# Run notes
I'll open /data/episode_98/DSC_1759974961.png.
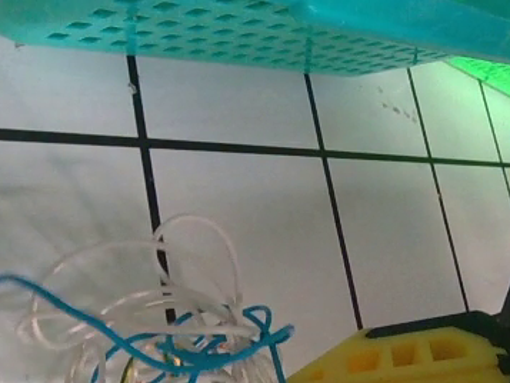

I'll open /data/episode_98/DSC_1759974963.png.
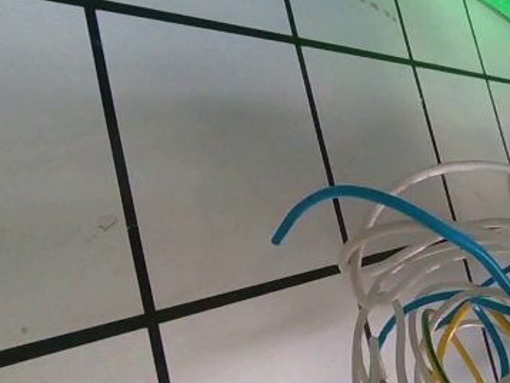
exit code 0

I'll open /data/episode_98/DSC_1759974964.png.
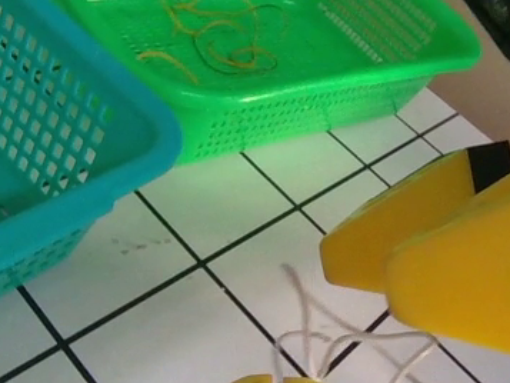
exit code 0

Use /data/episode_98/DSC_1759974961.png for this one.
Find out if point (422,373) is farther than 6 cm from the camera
Yes.
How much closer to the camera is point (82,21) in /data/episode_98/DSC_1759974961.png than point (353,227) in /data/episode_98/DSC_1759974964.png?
3 cm.
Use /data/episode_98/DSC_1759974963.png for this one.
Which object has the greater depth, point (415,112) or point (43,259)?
Point (415,112).
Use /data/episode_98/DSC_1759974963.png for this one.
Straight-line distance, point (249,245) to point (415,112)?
15 cm.
